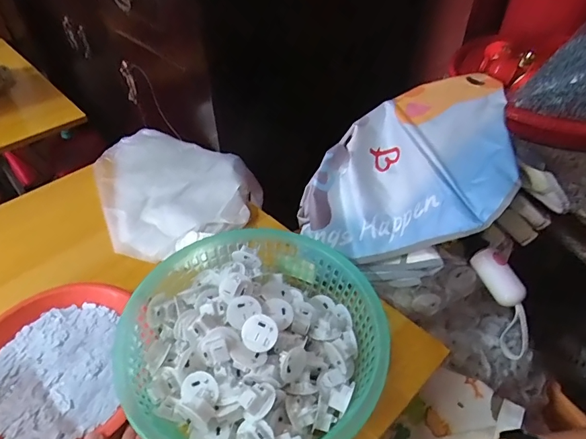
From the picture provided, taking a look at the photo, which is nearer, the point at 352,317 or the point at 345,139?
the point at 352,317

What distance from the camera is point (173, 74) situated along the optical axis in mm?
728

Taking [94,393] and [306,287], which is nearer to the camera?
[94,393]

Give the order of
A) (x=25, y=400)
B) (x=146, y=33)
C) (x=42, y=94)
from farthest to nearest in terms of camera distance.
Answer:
(x=42, y=94), (x=146, y=33), (x=25, y=400)

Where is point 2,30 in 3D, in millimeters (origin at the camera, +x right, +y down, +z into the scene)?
(-1134, -738, 1659)

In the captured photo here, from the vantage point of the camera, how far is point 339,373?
0.399m

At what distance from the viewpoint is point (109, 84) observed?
121.8 cm

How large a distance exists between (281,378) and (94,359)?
0.672 feet

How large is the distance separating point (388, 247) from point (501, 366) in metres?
0.282

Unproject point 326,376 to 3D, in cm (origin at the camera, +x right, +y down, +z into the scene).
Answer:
(3.1, 14.8, 40.1)

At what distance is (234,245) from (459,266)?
0.262 metres

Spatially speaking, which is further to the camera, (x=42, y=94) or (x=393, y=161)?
(x=42, y=94)

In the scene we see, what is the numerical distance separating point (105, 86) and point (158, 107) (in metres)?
0.512

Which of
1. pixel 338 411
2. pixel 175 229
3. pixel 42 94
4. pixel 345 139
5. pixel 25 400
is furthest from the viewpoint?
pixel 42 94

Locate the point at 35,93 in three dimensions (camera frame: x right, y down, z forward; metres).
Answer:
(-0.670, -0.328, 1.108)

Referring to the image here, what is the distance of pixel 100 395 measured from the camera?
1.347 ft

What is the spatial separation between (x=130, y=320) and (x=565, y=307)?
117.6 centimetres

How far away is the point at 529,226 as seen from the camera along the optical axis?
1.711 ft

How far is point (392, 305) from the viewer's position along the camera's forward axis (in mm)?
518

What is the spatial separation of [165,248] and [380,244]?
10.84 inches

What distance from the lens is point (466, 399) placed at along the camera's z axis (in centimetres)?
51.4

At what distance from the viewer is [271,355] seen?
39.0cm

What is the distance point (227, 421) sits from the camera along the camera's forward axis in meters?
0.354
